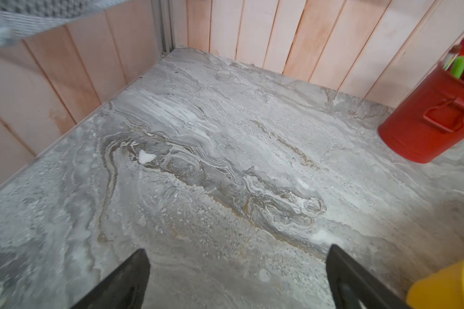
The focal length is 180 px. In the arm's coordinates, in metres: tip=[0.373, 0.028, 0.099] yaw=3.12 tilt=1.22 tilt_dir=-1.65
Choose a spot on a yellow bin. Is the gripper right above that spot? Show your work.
Yellow bin: pixel (445, 290)
Spot straight below the gripper: (222, 282)
Error right in the image ≈ 0.155 m
Error up in the image ≈ -0.009 m
Image right, in the arm's axes = (cos(yaw), sin(yaw)) = (cos(3.12), sin(3.12)) = (-1.000, 0.022)
Image up, in the arm's axes = (-sin(yaw), cos(yaw)) = (-0.022, -1.000)
Move = error right * image right + error up * image up = 0.155 * (-1.000, 0.022) + (-0.009) * (-0.022, -1.000) = (-0.155, 0.012) m
Target = tip + move = (0.373, 0.028) + (-0.155, 0.012) = (0.218, 0.040) m
Length of the move = sqrt((-0.155)^2 + 0.012^2) = 0.155 m
Lined up (within 0.02 m)? 0.155 >= 0.02, so no
